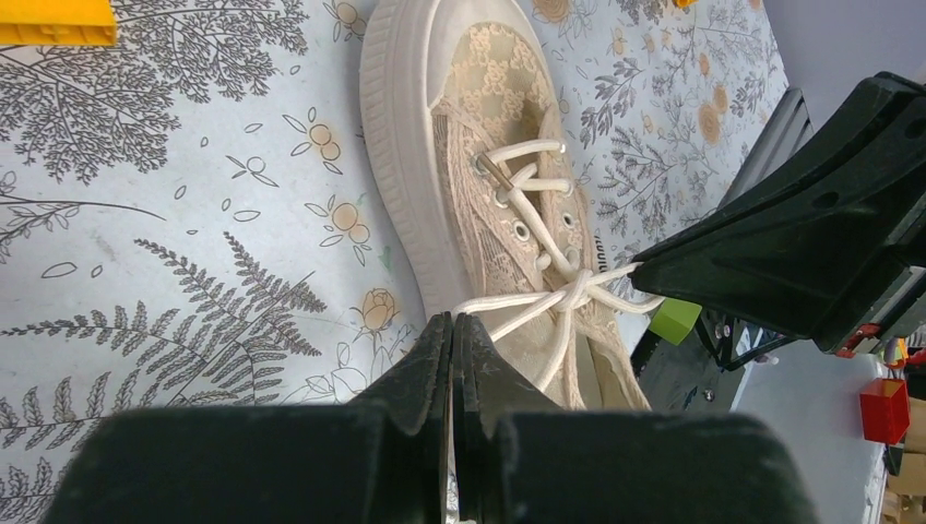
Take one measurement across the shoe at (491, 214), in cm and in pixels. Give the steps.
Physical size ≈ 8.6 cm
Edge pixels: (407, 254), (573, 177)
Apparent size = sqrt((573 - 407)^2 + (254 - 177)^2) = 183 px
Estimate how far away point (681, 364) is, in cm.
36.7
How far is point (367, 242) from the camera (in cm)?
21.4
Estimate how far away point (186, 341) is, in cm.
16.7
